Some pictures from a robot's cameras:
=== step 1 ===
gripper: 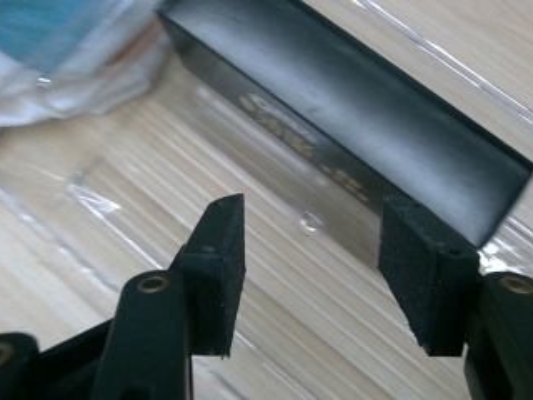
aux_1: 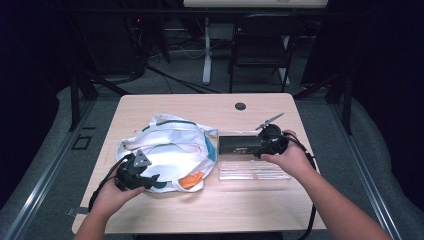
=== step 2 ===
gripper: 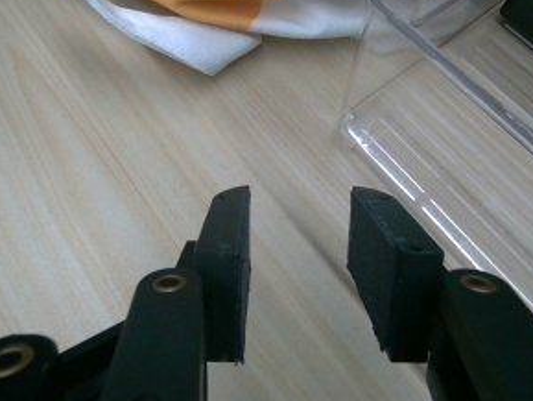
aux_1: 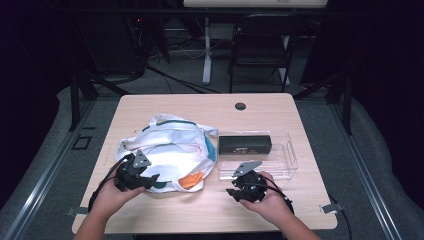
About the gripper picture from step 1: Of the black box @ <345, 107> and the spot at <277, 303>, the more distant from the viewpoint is the spot at <277, 303>.
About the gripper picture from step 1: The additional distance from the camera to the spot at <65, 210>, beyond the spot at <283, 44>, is 47 mm.
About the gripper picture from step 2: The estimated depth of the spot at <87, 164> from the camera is 176 mm.
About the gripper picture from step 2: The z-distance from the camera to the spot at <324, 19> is 173 mm.
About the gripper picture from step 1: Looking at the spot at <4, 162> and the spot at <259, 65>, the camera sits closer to the spot at <259, 65>.
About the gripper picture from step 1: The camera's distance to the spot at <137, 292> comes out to 68 mm.
